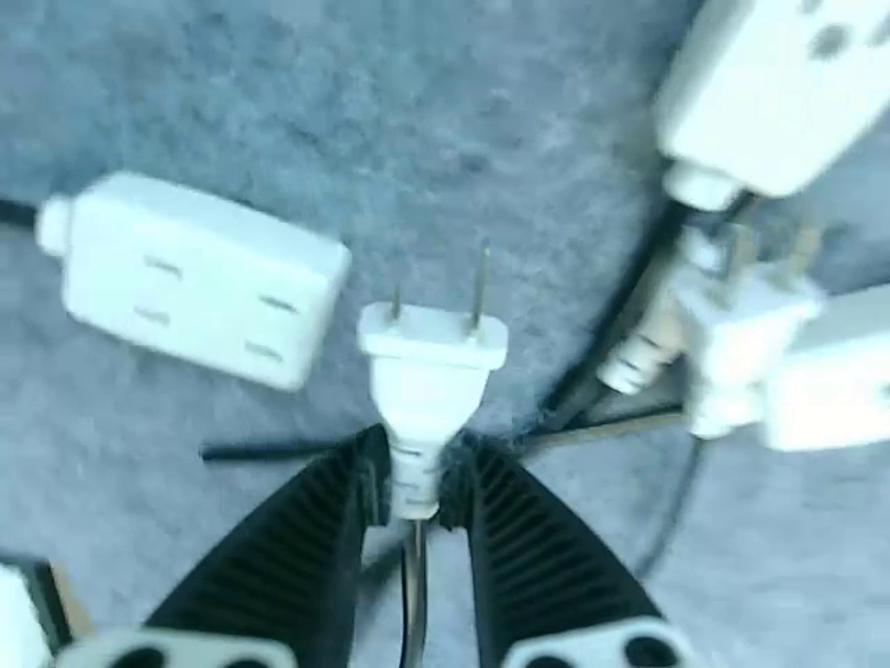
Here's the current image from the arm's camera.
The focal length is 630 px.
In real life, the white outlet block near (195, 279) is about 2.3 in long.
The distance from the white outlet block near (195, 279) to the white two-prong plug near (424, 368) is 1.8 in.
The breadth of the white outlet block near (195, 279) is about 1.3 in.
